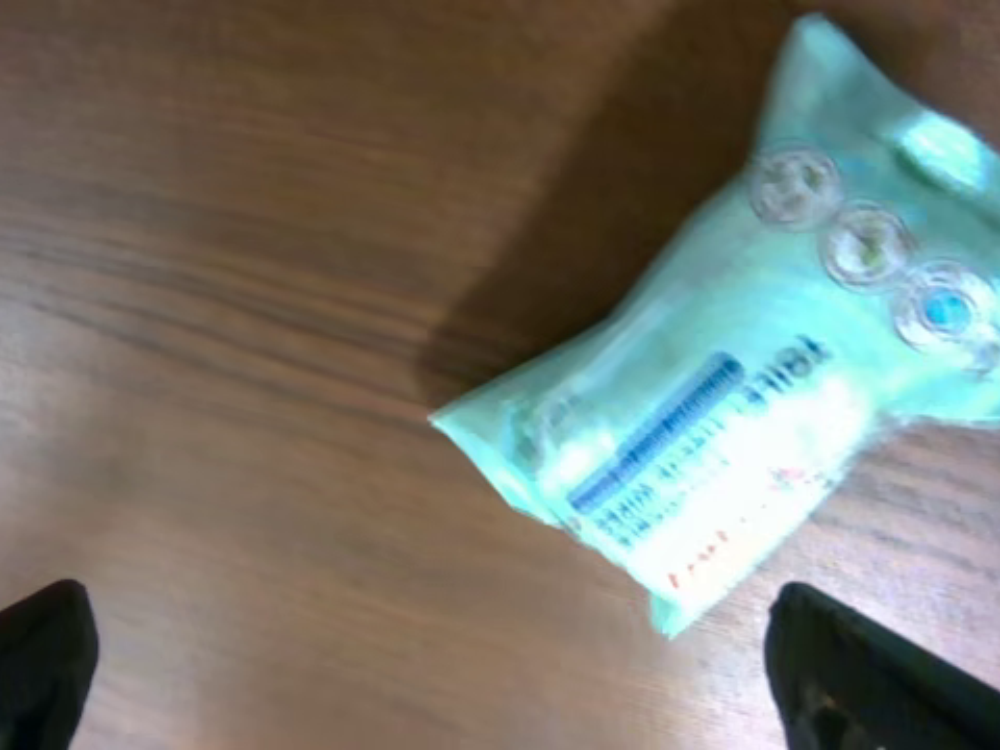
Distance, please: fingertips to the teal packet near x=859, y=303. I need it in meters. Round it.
0.09 m
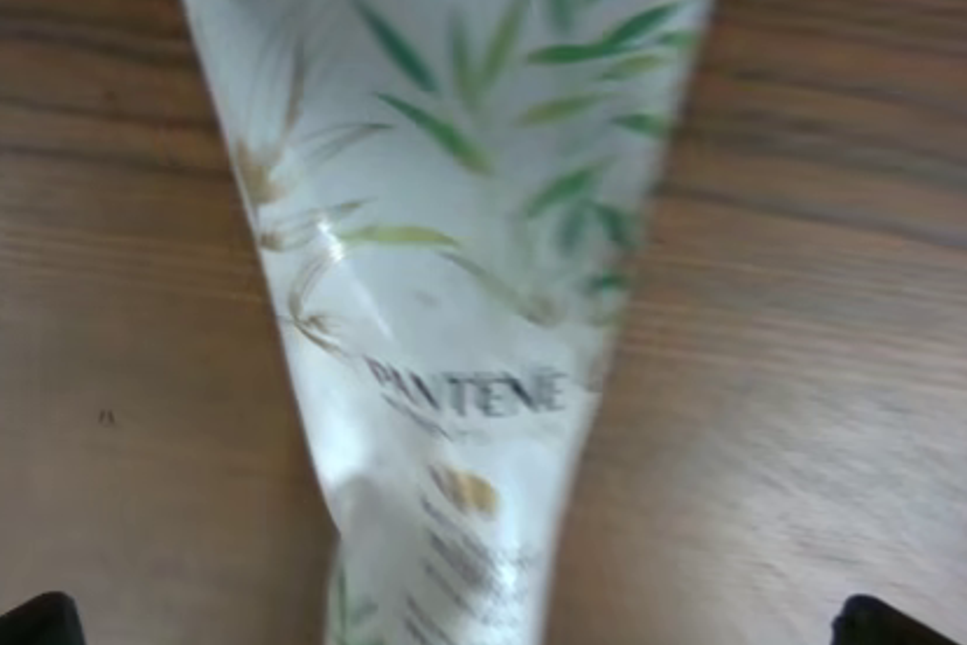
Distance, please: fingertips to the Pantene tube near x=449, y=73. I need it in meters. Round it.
0.08 m
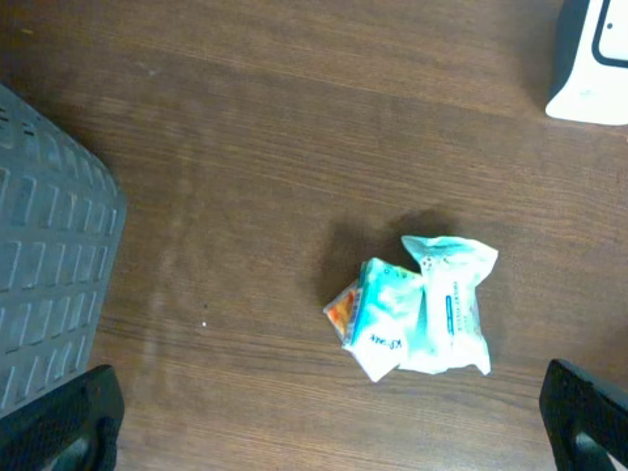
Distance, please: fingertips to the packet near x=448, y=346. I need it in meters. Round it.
0.27 m
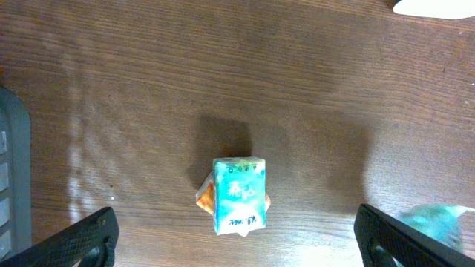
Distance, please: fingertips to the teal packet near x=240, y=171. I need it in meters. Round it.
0.14 m
